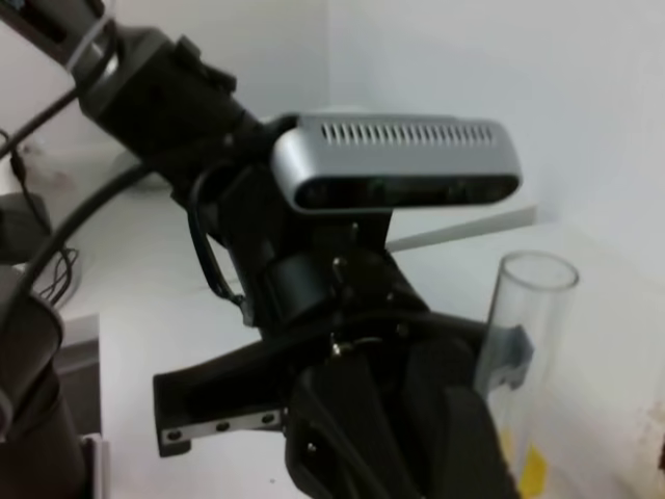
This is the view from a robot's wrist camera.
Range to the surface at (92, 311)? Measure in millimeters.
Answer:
about 718 mm
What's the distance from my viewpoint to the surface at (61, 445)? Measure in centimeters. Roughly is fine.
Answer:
about 44 cm
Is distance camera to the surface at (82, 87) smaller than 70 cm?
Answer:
yes
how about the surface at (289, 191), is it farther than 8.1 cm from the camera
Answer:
yes
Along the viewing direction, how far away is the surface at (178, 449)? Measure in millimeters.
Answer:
about 203 mm
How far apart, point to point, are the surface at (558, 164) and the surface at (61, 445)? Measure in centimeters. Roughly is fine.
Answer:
about 69 cm
